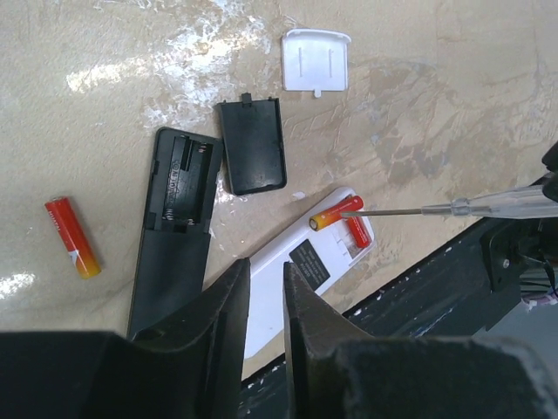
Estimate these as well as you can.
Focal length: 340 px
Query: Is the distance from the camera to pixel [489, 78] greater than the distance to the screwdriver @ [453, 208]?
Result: yes
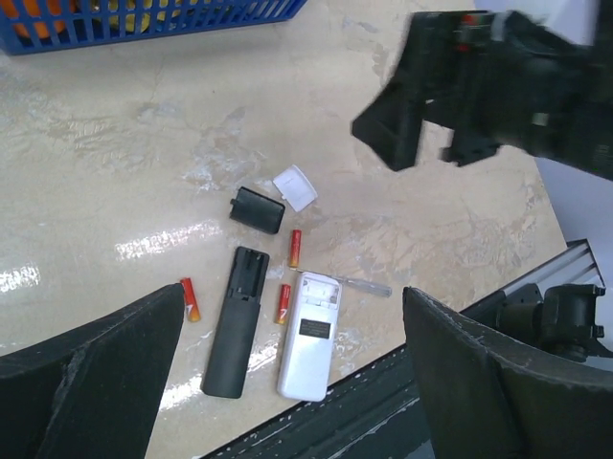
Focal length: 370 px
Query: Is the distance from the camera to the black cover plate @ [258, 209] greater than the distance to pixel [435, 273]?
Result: no
